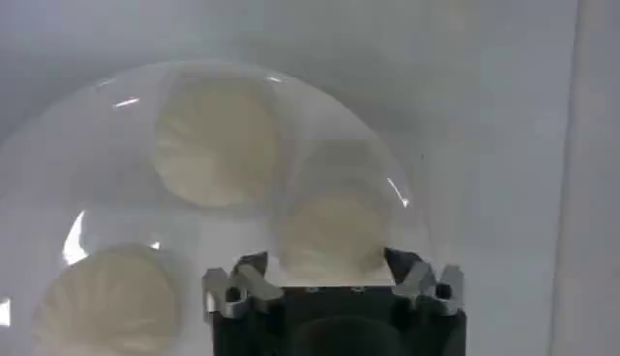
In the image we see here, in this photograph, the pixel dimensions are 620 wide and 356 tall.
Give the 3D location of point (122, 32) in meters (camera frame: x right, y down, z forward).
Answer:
(-0.132, -0.105, 0.218)

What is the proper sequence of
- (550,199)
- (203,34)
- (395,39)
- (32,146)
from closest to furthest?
(32,146) < (203,34) < (395,39) < (550,199)

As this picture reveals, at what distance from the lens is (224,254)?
0.740ft

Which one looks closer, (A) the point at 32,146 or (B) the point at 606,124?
(A) the point at 32,146

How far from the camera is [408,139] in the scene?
25.8 centimetres

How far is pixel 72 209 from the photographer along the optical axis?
0.204 m

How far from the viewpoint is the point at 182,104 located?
0.208 m

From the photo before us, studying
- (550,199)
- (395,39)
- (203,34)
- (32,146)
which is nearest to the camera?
(32,146)

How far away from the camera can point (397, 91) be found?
256 mm

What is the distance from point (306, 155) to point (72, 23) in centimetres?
18.3

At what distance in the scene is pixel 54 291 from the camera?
201 mm

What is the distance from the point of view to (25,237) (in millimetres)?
196

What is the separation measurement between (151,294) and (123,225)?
5.1cm

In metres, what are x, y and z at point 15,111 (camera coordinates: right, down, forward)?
(-0.194, -0.046, 0.205)

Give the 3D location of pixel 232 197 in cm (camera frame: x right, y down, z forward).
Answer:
(-5.6, 1.1, 22.2)

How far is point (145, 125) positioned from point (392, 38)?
7.82 inches

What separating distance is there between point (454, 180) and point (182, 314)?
0.236 meters

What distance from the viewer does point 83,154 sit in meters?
0.201

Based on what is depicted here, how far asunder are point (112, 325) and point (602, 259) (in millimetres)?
391

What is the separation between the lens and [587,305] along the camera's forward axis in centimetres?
27.4

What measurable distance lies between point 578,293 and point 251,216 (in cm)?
29.5

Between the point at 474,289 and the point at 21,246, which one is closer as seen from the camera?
the point at 21,246
